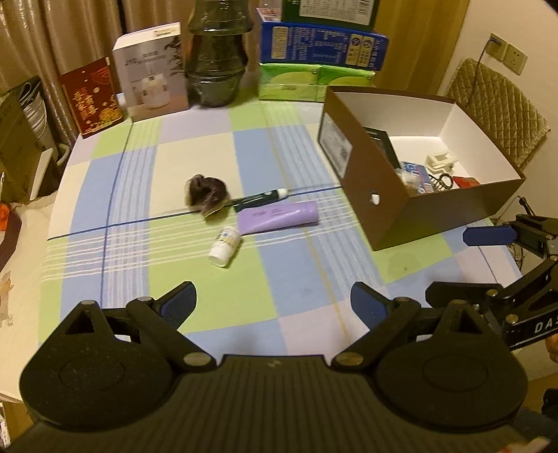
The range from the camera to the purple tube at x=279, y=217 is 34.7 cm.
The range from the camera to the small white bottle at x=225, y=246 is 30.9 cm.
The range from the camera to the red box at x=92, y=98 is 38.7 cm.
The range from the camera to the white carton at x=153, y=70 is 40.4 cm.
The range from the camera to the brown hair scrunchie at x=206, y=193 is 35.1 cm.
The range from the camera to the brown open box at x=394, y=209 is 27.9 cm.
